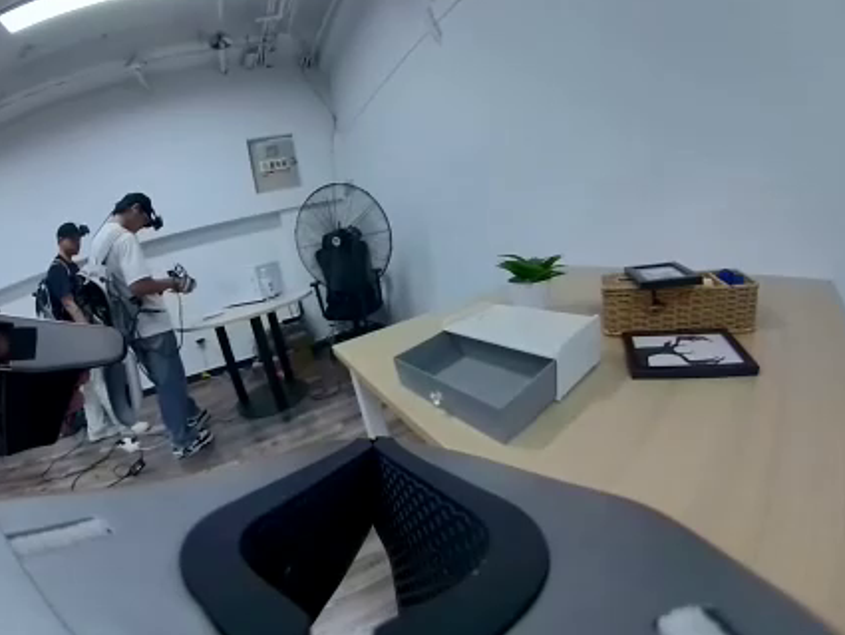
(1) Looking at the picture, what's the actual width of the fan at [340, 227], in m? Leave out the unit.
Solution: 0.673
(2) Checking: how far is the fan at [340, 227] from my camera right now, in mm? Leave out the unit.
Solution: 2256
